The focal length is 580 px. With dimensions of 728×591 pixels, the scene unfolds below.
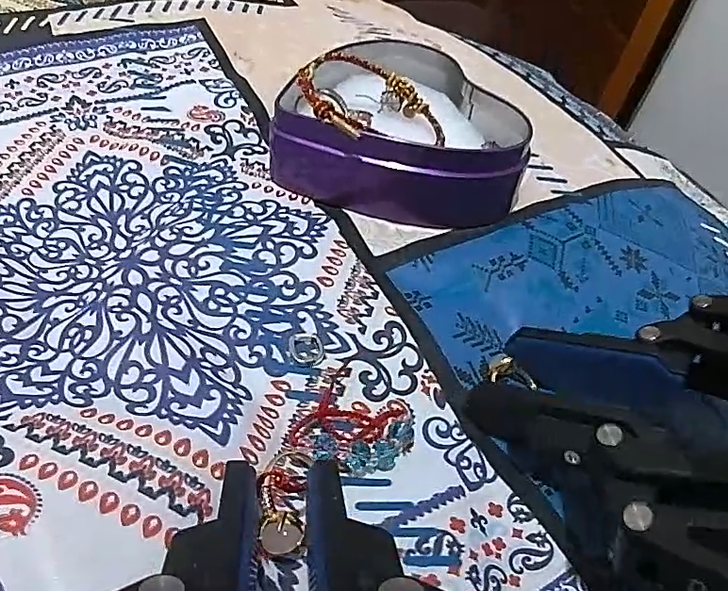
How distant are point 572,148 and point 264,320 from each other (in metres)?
0.189

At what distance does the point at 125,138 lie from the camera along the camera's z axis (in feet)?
0.747

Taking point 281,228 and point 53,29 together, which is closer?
point 281,228

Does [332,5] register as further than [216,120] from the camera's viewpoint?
Yes

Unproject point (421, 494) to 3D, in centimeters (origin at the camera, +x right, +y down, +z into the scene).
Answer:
(1.6, 5.1, 14.4)

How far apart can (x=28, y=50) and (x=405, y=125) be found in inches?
7.59

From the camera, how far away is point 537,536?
0.474ft

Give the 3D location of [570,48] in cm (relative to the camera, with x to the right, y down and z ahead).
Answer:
(74.3, -86.6, 182.5)

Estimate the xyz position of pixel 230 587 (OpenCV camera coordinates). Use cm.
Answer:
(-1.9, 4.4, 7.8)

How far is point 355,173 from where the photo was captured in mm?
209

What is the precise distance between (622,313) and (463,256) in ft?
0.221

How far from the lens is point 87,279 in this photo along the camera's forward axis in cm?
17.2

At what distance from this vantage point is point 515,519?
0.148 meters

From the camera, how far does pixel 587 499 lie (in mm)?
145

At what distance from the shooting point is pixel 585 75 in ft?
5.931

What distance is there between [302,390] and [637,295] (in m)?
0.141

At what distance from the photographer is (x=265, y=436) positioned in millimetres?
144

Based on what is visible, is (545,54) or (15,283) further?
(545,54)

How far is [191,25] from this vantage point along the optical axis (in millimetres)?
288

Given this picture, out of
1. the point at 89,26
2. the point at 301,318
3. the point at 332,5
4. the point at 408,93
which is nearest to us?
the point at 301,318

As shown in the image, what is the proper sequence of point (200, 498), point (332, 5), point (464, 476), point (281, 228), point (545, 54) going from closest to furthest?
point (200, 498) → point (464, 476) → point (281, 228) → point (332, 5) → point (545, 54)

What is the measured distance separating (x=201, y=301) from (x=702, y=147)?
1.207m

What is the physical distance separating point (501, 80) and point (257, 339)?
230 millimetres
